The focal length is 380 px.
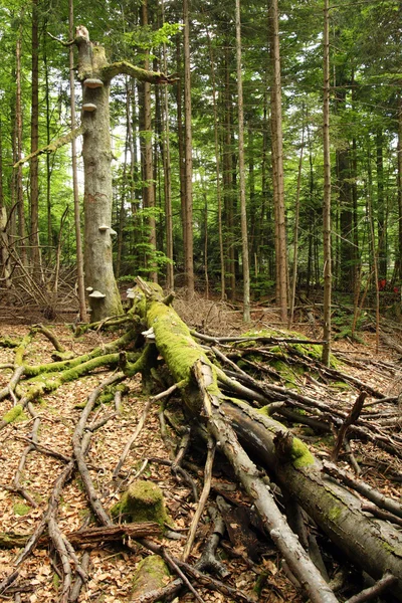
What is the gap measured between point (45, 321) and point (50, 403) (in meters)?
4.93

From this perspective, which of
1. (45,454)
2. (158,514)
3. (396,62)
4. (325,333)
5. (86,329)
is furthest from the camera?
(396,62)

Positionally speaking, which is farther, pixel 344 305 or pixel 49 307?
pixel 344 305

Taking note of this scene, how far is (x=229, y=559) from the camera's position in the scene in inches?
121

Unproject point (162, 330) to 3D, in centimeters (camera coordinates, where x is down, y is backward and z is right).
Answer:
(45, -591, -60)

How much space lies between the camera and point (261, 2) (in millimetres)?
15211

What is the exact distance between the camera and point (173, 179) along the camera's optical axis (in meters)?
25.1

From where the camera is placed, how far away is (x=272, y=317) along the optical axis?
575 inches

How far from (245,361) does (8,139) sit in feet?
71.9

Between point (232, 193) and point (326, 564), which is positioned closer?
point (326, 564)

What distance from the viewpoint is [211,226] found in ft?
76.8

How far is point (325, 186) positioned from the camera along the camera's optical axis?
21.9 feet

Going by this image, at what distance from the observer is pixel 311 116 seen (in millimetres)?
11750

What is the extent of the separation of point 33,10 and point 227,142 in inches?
408

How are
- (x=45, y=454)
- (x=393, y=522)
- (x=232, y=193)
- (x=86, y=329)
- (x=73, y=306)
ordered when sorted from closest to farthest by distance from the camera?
(x=393, y=522), (x=45, y=454), (x=86, y=329), (x=73, y=306), (x=232, y=193)

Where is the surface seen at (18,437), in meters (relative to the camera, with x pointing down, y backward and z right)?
(1.62, -4.51, -2.17)

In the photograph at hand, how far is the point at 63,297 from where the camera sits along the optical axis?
1112 centimetres

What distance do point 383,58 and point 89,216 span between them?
1283 cm

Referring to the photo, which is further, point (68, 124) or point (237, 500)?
point (68, 124)

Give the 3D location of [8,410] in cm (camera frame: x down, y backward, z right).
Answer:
(147, -509, -259)

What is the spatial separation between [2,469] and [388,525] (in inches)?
142

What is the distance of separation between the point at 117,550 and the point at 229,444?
1.24 meters

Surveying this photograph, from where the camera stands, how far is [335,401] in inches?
205
